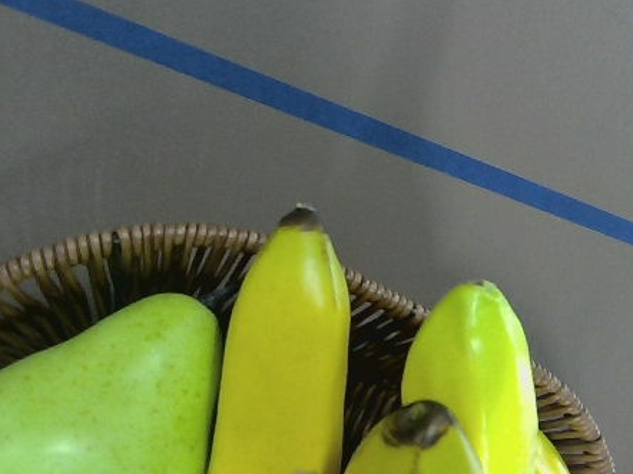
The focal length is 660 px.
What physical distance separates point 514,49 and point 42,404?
22.6 cm

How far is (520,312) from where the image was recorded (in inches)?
11.90

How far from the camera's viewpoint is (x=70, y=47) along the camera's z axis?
214 mm

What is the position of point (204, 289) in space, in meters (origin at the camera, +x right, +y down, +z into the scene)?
(-0.038, 0.018, 0.221)

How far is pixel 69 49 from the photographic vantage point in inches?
8.41

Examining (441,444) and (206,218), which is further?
(206,218)

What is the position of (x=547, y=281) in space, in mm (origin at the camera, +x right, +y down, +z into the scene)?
(104, 20, 305)

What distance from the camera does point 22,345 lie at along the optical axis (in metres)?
0.205

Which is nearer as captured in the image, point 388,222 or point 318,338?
point 318,338

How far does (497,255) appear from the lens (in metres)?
0.293

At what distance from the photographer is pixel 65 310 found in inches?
8.06

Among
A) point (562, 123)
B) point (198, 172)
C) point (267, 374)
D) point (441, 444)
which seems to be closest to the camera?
point (441, 444)

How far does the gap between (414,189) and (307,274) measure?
0.345 feet

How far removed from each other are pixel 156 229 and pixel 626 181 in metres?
0.227

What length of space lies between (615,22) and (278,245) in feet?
0.678

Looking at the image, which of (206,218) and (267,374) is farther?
(206,218)

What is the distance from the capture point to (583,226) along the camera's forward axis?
0.309 metres

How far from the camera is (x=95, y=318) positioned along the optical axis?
0.217 m

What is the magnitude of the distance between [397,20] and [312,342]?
5.55 inches

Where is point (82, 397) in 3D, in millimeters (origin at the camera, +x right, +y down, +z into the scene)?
(-62, 43, 171)

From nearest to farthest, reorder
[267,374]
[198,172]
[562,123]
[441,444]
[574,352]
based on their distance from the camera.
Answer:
1. [441,444]
2. [267,374]
3. [198,172]
4. [562,123]
5. [574,352]

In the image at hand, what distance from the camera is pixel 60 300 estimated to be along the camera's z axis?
200 mm

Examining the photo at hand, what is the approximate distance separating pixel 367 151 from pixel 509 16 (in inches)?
3.29
